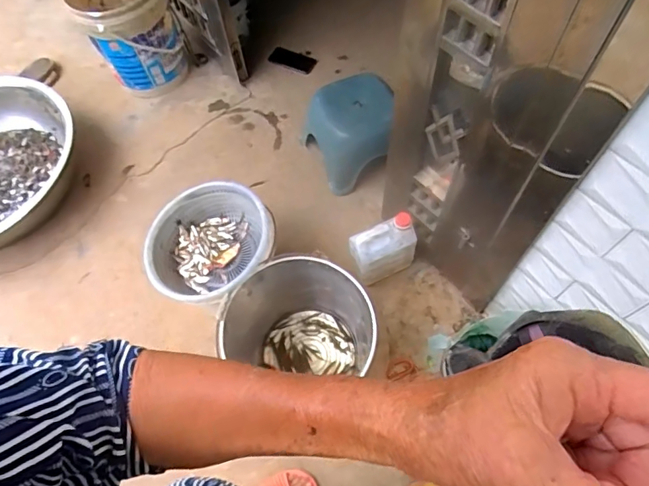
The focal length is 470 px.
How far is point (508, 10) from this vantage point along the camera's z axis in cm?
63.1

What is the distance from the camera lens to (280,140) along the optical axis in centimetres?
153.0

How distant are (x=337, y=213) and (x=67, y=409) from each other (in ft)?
4.012

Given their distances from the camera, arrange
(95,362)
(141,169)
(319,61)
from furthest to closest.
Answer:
(319,61) → (141,169) → (95,362)

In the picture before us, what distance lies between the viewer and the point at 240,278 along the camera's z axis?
101.6cm

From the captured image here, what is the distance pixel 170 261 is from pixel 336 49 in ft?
3.413

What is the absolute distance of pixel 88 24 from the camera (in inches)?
52.53

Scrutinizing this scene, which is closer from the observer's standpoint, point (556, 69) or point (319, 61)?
point (556, 69)

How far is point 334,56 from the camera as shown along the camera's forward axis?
1.727 metres

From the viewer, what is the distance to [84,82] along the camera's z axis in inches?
64.35

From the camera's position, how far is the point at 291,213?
1471 mm

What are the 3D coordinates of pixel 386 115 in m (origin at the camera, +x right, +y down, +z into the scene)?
(0.170, -0.351, 1.286)

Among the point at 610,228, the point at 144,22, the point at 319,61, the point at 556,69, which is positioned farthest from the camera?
the point at 319,61

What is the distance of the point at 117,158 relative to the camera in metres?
1.502

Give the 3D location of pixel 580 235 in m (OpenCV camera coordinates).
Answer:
(0.427, -0.013, 0.779)

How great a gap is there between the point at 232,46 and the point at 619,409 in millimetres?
1659

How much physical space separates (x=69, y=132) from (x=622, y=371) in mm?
1619

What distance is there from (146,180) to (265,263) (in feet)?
2.209

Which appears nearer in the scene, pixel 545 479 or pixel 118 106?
pixel 545 479

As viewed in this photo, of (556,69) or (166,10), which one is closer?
(556,69)

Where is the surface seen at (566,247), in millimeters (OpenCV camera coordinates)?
(428, 8, 825)

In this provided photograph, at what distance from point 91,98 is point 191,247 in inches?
32.38

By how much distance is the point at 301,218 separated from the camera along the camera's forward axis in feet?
4.813
